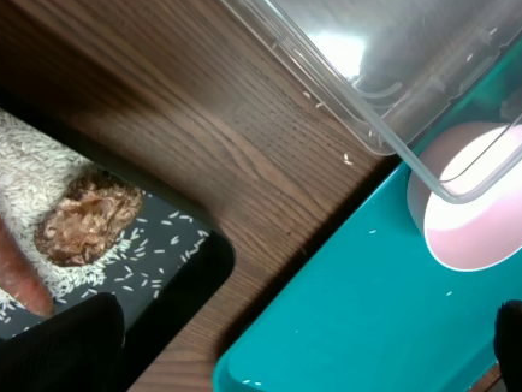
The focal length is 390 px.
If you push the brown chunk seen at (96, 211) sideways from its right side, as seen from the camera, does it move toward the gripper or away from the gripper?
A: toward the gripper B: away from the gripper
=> B
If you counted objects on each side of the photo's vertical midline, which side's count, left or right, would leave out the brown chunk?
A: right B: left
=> A
